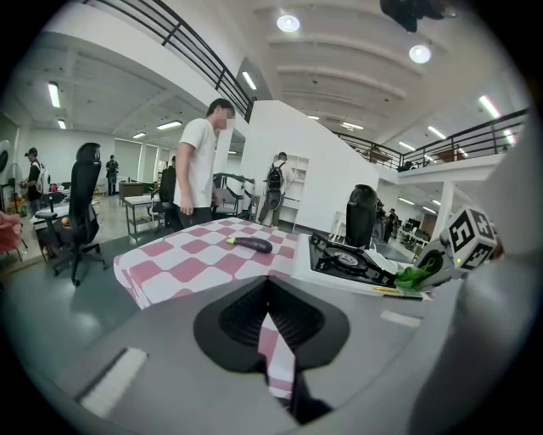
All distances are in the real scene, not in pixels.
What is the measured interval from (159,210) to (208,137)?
50.66 inches

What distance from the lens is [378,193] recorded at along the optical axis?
411.1 centimetres

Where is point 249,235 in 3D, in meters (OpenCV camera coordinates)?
(-0.078, 0.088, 0.547)

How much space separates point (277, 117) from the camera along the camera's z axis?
314.1cm

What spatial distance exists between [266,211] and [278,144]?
1.943 m

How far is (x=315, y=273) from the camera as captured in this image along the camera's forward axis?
224 mm

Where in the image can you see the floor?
(93, 307)

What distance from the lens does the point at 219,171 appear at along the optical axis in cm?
296.9

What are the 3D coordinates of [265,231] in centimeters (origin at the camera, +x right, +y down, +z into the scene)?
(-1.0, 8.1, 64.3)

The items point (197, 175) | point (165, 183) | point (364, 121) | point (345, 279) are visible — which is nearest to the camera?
point (345, 279)

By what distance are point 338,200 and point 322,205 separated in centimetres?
43.7

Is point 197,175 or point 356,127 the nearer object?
point 197,175

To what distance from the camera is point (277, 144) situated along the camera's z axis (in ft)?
10.697

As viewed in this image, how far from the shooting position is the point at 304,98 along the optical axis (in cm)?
493.8

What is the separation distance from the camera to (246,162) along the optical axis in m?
3.568

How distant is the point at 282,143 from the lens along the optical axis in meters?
3.220

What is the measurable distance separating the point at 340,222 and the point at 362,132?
6638 millimetres

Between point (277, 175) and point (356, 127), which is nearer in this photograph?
point (277, 175)
